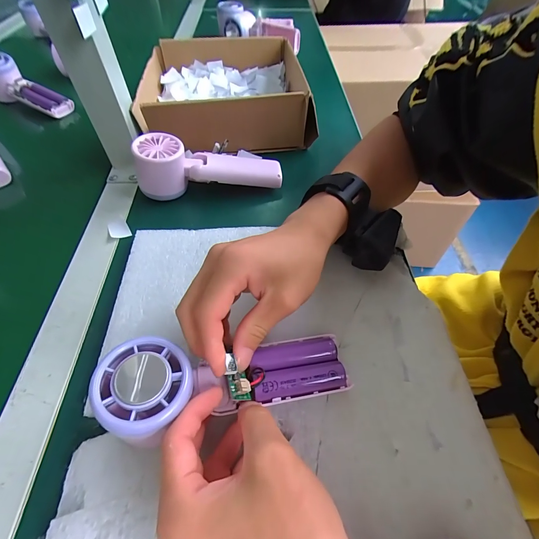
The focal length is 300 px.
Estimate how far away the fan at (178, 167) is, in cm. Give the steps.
Endpoints: (136, 180), (279, 163)
Real span ≈ 16.6 cm
Span in the image = √((279 − 136)² + (180 − 163)²) = 144 px
Depth = focal length × real span ÷ span in the image = 300 × 16.6 ÷ 144 = 34.6 cm
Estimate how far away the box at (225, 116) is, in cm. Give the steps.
Endpoints: (131, 104), (315, 104)
Real span ≈ 27.0 cm
Span in the image = 315 − 131 = 184 px
Depth = focal length × real span ÷ span in the image = 300 × 27.0 ÷ 184 = 44.0 cm
